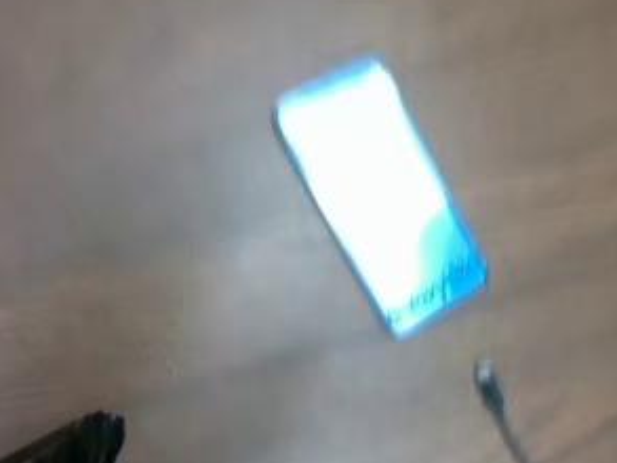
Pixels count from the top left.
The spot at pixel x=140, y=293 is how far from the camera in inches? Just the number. 15.8
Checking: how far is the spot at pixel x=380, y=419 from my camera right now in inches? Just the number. 16.4
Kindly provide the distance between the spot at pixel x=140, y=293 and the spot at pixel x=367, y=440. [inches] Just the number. 6.1
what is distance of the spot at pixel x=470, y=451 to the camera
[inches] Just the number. 16.7
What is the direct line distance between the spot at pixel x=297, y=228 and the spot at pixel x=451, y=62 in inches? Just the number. 5.7
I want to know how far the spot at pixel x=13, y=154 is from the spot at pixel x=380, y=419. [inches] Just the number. 9.8
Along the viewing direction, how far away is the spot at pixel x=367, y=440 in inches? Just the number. 16.4
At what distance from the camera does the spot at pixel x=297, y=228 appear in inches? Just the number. 16.3
